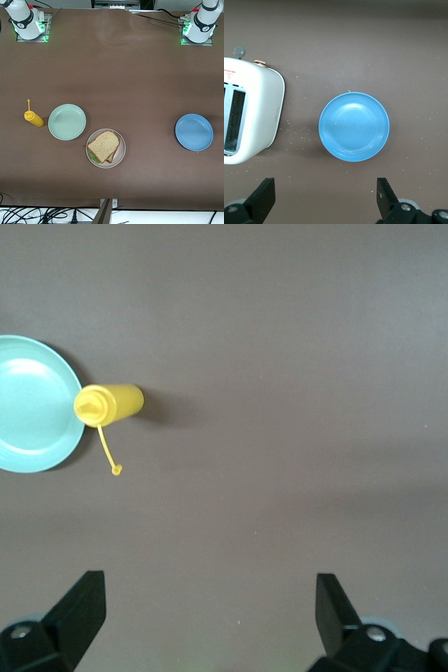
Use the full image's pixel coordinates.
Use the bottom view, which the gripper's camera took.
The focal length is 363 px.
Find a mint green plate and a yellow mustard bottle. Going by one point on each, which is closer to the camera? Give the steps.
Mint green plate: at (13, 402), depth ≈ 53.6 cm
Yellow mustard bottle: at (107, 402), depth ≈ 40.2 cm
Compare the depths: 40.2 < 53.6
Closer to the camera: yellow mustard bottle
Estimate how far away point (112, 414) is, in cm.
41.1
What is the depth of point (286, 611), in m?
0.623
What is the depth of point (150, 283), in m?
0.508
